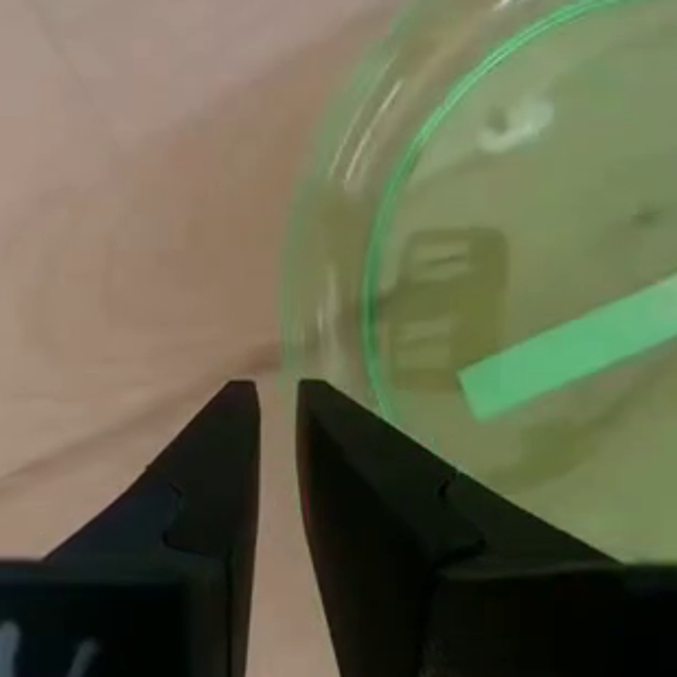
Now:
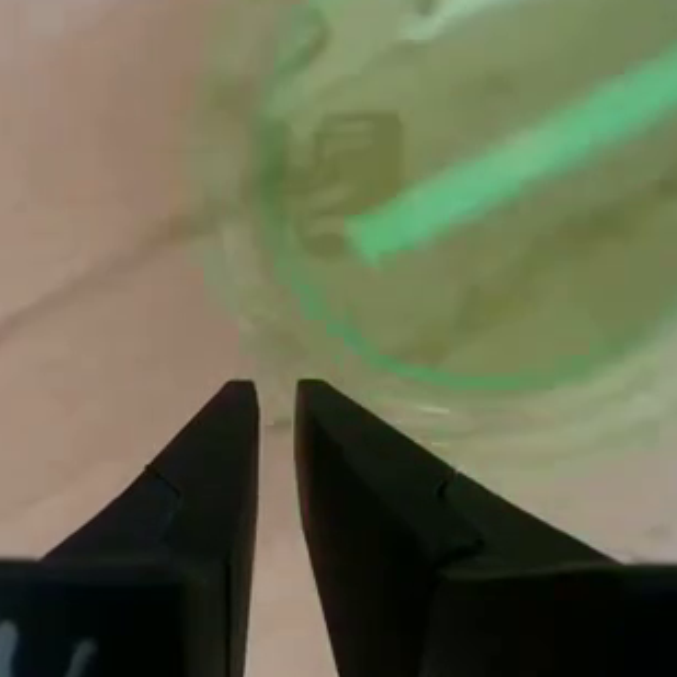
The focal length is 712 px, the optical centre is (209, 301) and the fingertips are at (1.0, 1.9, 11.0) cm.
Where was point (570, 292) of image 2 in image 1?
out of view
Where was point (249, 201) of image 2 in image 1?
[348, 332]
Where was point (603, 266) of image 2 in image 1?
out of view
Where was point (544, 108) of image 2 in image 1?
out of view
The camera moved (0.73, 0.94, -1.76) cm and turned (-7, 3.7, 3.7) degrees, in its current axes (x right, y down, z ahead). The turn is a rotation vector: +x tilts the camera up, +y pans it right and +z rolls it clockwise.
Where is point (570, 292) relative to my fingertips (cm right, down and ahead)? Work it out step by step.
Match in image 1: out of view, so can't triangulate
Depth by eye ≈ 17.1 cm
Right of the camera = (x - centre x) · depth / focal length = (570 - 209) · 17.1 / 712 = 8.7 cm
Down from the camera = (y - centre y) · depth / focal length = (292 - 301) · 17.1 / 712 = -0.2 cm
Offset = (right, down, depth) - fingertips = (8.7, -0.2, 17.1) - (1.0, 1.9, 11.0) = (7.7, -2.1, 6.1) cm
Would the fingertips close on that exact spot? no
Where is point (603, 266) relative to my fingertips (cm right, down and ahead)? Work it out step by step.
Match in image 1: out of view, so can't triangulate
Depth by eye ≈ 17.0 cm
Right of the camera = (x - centre x) · depth / focal length = (603 - 209) · 17.0 / 712 = 9.4 cm
Down from the camera = (y - centre y) · depth / focal length = (266 - 301) · 17.0 / 712 = -0.8 cm
Offset = (right, down, depth) - fingertips = (9.4, -0.8, 17.0) - (1.0, 1.9, 11.0) = (8.4, -2.7, 6.0) cm
Would the fingertips close on that exact spot? no
